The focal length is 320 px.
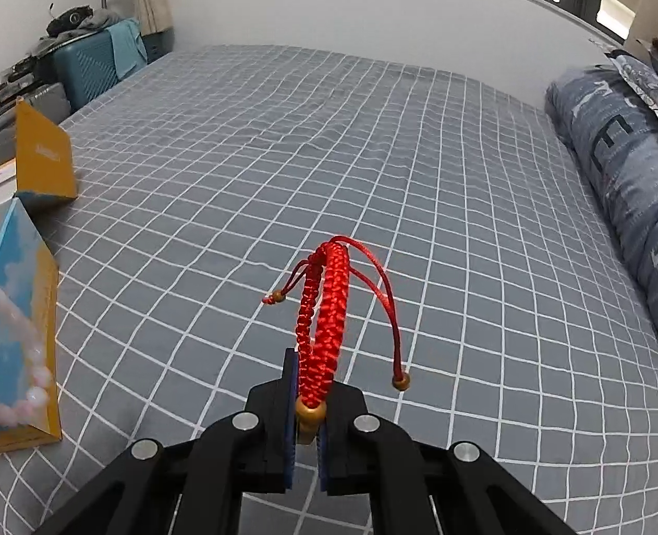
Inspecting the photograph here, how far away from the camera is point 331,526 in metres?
0.177

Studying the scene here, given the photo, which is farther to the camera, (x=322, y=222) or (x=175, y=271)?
(x=322, y=222)

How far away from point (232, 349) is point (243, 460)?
0.213 meters

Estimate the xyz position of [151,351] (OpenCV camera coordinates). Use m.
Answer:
(-0.162, 0.076, 0.255)

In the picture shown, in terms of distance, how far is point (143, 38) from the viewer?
33.73 inches

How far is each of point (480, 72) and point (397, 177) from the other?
686 millimetres

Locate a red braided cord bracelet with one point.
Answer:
(324, 306)

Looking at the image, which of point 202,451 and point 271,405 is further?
point 271,405

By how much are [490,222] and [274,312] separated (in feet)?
1.193

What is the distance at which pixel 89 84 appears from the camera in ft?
2.419

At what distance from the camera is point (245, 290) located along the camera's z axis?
0.317m

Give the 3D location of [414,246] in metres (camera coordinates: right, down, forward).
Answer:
(0.107, -0.027, 0.393)

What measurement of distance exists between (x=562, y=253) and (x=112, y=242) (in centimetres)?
66.8

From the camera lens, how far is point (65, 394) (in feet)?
0.688

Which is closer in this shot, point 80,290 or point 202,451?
point 202,451

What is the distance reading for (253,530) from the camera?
0.169 meters

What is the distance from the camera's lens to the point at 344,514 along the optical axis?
0.184m

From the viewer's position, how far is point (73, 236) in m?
0.344
